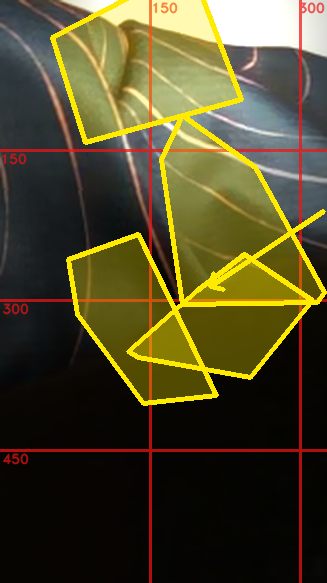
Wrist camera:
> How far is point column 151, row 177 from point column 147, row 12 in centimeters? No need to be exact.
5 cm
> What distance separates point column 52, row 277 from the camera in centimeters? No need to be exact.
16 cm
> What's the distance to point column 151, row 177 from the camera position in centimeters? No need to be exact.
17 cm
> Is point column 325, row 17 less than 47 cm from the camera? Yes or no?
Yes
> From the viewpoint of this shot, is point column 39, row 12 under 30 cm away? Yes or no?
Yes
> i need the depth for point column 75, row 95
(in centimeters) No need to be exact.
16 cm
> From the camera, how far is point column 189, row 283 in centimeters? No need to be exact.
18 cm
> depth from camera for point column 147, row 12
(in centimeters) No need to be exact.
18 cm
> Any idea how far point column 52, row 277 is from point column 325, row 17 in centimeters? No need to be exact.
13 cm
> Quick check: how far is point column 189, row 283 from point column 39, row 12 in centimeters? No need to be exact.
8 cm
